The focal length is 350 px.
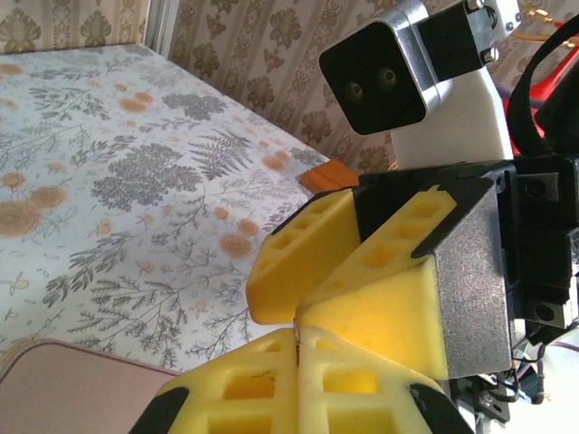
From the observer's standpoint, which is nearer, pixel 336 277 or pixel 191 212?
pixel 336 277

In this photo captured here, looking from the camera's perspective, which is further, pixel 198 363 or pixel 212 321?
pixel 212 321

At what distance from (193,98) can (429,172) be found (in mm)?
600

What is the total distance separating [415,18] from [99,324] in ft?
1.01

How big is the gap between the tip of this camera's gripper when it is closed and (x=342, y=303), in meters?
0.02

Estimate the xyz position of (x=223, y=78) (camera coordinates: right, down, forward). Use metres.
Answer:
(-0.150, -0.304, 0.764)

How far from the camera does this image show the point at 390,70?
0.434 ft

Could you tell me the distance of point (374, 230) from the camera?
0.16 metres

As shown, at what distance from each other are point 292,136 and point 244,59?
19.7cm

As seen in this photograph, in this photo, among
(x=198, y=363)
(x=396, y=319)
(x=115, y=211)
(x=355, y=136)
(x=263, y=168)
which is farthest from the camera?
(x=355, y=136)

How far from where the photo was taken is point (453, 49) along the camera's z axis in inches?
4.91

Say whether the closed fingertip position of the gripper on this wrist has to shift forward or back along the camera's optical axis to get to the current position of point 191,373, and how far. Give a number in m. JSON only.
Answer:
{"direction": "back", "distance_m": 0.025}

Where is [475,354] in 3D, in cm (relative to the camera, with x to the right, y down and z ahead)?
(5.2, 3.9, 10.0)

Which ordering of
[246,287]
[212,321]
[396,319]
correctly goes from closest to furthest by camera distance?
[396,319] → [246,287] → [212,321]

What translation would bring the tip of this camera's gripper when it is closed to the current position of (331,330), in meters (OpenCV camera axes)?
(0.009, -0.004, 0.001)

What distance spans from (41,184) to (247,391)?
399 millimetres

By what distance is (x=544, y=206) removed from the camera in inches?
4.77

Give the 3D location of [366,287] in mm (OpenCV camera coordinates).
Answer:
(19, 18, 91)

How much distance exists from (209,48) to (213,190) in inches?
16.67

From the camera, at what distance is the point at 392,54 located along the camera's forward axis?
128 millimetres

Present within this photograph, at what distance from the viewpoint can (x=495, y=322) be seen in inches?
4.13

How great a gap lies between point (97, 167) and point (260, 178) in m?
0.22

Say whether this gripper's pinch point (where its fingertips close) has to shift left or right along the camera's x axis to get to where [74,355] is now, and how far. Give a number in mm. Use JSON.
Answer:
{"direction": "left", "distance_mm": 121}

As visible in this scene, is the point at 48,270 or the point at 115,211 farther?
the point at 115,211

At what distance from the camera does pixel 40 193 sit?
14.20 inches

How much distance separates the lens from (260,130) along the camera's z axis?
668mm

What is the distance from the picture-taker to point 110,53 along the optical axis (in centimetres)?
64.4
